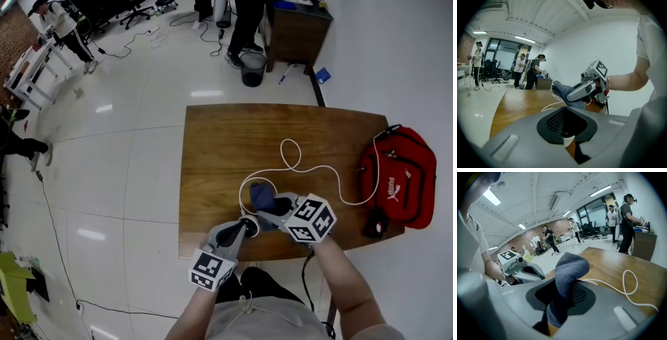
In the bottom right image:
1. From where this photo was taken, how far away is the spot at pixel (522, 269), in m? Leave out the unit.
0.140
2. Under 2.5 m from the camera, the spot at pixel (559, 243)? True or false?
False.
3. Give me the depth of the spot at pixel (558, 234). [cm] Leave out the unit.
505.5
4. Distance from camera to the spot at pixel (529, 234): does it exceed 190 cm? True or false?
True.
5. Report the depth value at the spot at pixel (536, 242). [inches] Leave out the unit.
162.6
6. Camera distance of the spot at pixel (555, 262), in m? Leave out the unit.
2.041
